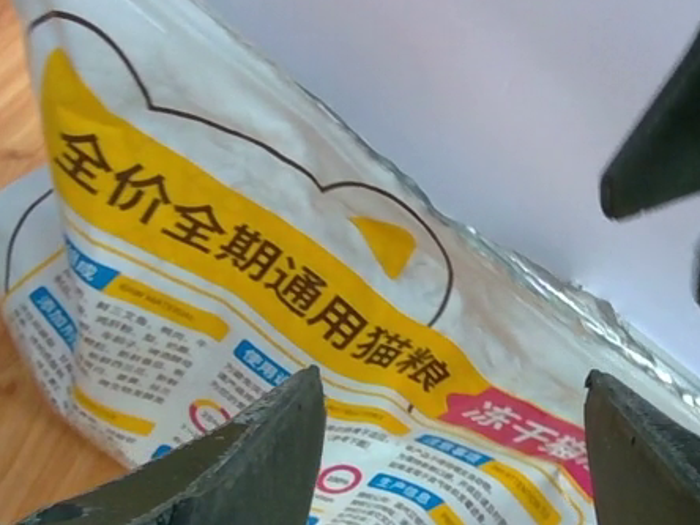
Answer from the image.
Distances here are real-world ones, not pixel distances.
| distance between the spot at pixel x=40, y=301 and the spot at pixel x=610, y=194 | 201 mm |
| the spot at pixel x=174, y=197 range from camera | 209 mm |
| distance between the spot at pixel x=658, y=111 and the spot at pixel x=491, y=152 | 455 mm |
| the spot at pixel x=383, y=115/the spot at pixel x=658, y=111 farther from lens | The spot at pixel x=383, y=115 |
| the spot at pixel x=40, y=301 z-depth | 261 mm |
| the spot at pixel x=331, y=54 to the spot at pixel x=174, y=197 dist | 410 mm |
